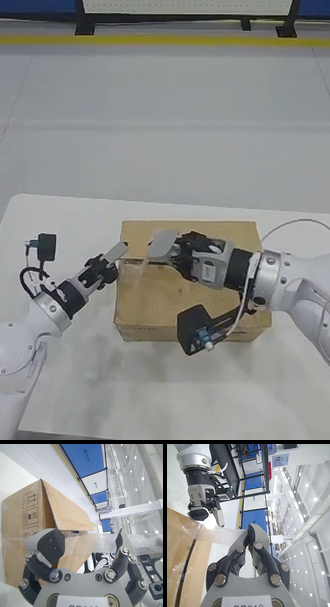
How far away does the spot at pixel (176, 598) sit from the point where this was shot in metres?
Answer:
0.17 meters
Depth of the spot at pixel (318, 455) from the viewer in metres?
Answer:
2.28 meters
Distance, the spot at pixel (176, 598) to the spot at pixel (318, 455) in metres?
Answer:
4.39 meters
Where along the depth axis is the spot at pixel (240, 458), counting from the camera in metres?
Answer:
2.62 meters
